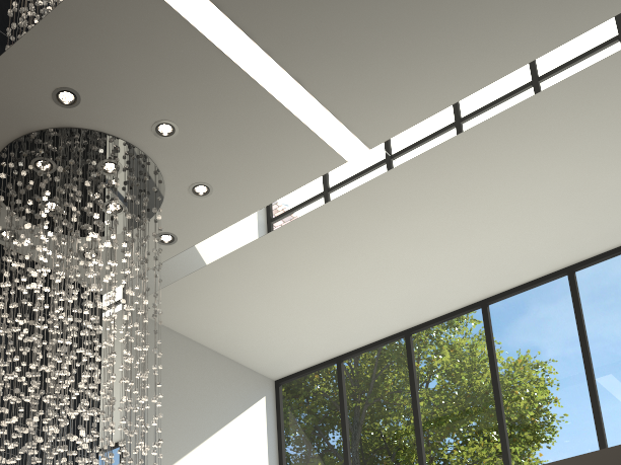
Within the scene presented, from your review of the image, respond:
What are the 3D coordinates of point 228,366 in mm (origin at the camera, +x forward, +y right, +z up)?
(9479, -880, -1417)

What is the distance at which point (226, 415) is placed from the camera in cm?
909

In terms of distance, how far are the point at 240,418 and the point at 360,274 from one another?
219 centimetres

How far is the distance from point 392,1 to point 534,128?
5.41ft

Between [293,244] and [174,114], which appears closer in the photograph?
[174,114]

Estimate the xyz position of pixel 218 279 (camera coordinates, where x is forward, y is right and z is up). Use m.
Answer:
(8.24, -0.85, -0.42)

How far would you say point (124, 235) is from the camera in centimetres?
709

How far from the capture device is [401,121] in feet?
22.1

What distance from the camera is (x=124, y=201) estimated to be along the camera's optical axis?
720 cm

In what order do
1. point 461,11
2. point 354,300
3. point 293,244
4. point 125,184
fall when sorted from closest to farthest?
point 461,11, point 125,184, point 293,244, point 354,300

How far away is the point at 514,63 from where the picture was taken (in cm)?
636

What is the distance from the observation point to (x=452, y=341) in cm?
889

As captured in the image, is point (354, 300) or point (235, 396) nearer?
point (354, 300)

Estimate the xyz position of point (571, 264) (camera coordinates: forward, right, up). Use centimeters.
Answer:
(846, 242, -32)

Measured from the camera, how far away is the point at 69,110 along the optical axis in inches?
251

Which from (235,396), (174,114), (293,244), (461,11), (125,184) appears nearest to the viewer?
(461,11)

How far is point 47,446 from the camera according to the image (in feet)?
16.9

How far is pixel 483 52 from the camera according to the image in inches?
247

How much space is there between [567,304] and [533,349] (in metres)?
0.50

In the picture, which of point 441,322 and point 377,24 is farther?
point 441,322

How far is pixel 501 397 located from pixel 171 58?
14.3ft

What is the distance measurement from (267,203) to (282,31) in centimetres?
171

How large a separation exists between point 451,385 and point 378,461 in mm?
1059
